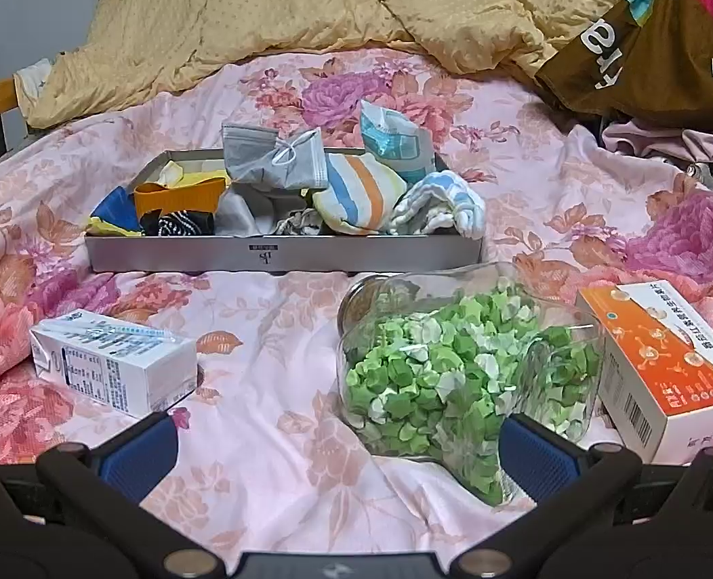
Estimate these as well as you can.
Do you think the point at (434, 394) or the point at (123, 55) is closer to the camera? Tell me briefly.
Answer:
Should be the point at (434, 394).
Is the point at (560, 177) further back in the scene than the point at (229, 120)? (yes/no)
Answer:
No.
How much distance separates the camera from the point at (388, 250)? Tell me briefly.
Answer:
Around 41.5 cm.
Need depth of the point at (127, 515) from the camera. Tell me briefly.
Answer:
6.3 cm, roughly.
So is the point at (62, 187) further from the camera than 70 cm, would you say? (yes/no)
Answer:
No.
